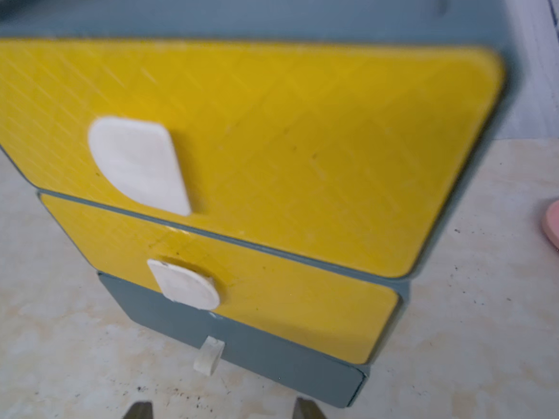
the surface at (82, 50) → the surface at (151, 173) length: 3.6cm
camera depth of the surface at (386, 384): 23.4cm
the surface at (82, 50) vs the surface at (19, 353) nearer: The surface at (82, 50)
depth reading for the surface at (151, 173): 9.6cm
the surface at (530, 19) vs the surface at (237, 417) nearer: The surface at (237, 417)
